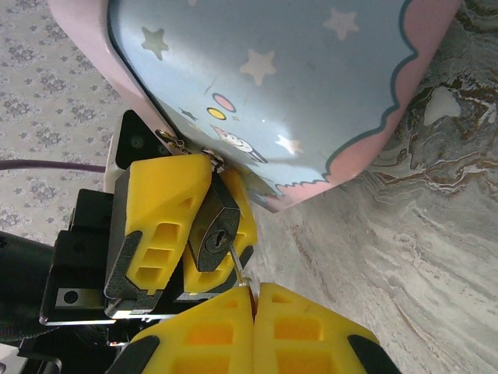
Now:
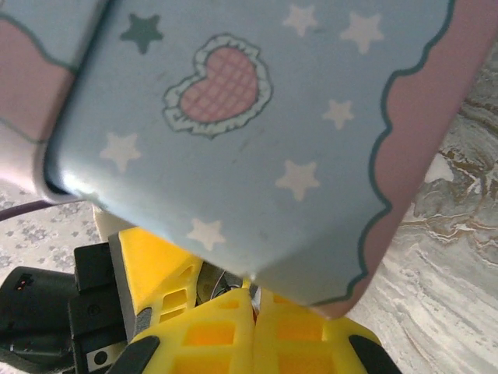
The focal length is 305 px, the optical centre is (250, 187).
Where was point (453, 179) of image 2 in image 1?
[460, 113]
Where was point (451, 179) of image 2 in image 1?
[458, 114]
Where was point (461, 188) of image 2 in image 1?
[470, 122]
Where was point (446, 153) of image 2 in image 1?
[451, 84]
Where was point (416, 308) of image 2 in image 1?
[412, 278]
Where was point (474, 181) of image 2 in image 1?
[487, 108]
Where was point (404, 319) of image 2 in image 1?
[397, 294]
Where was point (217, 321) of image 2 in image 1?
moved
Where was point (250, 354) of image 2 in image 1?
on the gripper
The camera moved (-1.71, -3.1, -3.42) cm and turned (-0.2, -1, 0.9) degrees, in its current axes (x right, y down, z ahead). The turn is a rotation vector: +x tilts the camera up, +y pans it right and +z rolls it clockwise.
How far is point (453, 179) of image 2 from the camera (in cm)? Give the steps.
Match in image 1: (460, 113)
Lens distortion: small
Without the rotation = (460, 113) rotated by (0.2, 1, -0.9) degrees = (467, 108)
Disparity in y = 108 − 179 = -71 px
Pixels from centre = 108 − 187 = -79 px
Depth = (focal length × move down − pixels from centre × move ahead) / disparity = (305 × (-3.1) − (-79) × (-3.42)) / (-71) = (-945.5 − 270.18) / (-71) = -1215.68 / (-71) = 17.1 cm
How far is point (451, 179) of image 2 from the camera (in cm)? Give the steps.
Match in image 1: (458, 114)
Lens distortion: small
Without the rotation = (458, 114) rotated by (0.2, 1, -0.9) degrees = (465, 109)
Disparity in y = 109 − 179 = -70 px
Pixels from centre = 109 − 187 = -78 px
Depth = (focal length × move down − pixels from centre × move ahead) / disparity = (305 × (-3.1) − (-78) × (-3.42)) / (-70) = (-945.5 − 266.76) / (-70) = -1212.26 / (-70) = 17.3 cm
